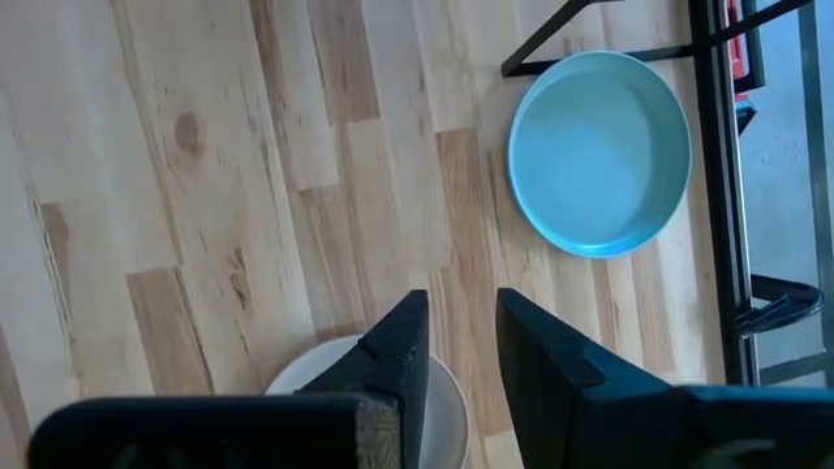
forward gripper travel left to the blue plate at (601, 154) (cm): 31.0
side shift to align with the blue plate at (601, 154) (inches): right 6.2
